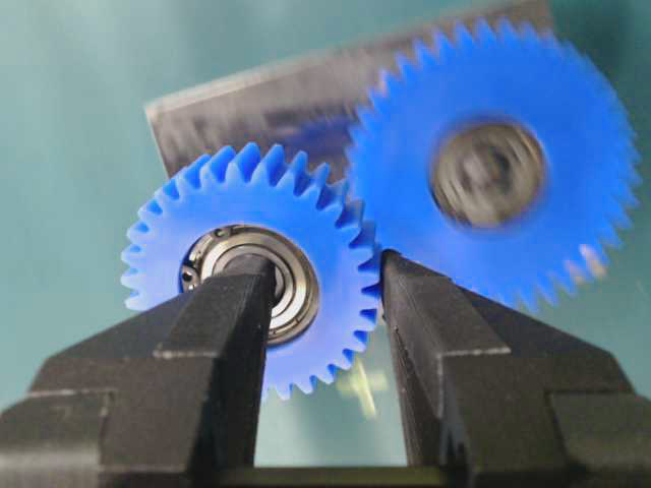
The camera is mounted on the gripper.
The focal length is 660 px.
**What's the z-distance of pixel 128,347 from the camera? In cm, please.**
Estimated at 9.5 centimeters.

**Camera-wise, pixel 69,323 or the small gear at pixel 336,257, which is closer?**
Pretty sure it's the small gear at pixel 336,257.

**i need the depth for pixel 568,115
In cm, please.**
Around 19.3 centimeters.

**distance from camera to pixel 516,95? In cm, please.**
It's about 19.4 centimeters away.

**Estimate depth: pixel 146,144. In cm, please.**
About 26.9 centimeters from the camera.

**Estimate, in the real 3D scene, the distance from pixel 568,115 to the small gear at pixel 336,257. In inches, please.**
About 3.3 inches.

